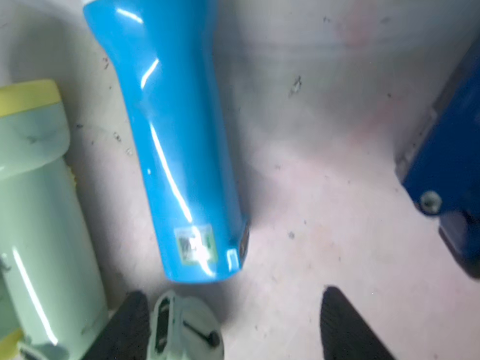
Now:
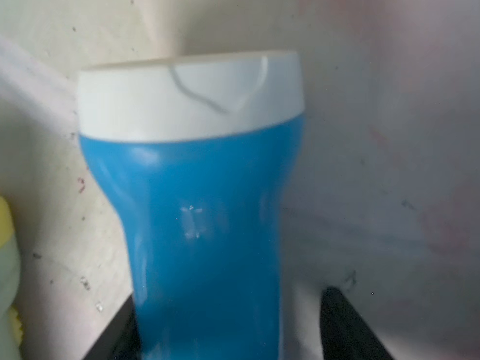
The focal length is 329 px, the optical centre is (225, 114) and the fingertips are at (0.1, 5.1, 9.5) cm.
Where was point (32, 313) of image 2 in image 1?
[81, 170]
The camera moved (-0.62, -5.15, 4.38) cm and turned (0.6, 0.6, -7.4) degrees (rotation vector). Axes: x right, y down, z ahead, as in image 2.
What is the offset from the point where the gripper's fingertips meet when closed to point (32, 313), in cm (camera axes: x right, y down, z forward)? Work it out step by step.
Match in image 1: (81, 170)
Lens distortion: small
Corrected for the turn = (81, 170) rotated by (-0.6, -0.6, 7.4) degrees = (70, 154)
Parallax in y = 154 - 313 = -159 px
Pixels from centre = 154 - 114 = 40 px
Depth = (focal length * move down - pixels from centre * move ahead) / parallax = (329 * (-5.15) - 40 * 4.38) / (-159) = (-1694.35 - 175.2) / (-159) = -1869.55 / (-159) = 11.8 cm
Right of the camera ≈ -7.0 cm
Down from the camera ≈ 6.7 cm
Offset = (right, down, depth) - fingertips = (-7.0, 6.7, 11.8) - (0.1, 5.1, 9.5) = (-7.1, 1.6, 2.3) cm
Between the fingers? no
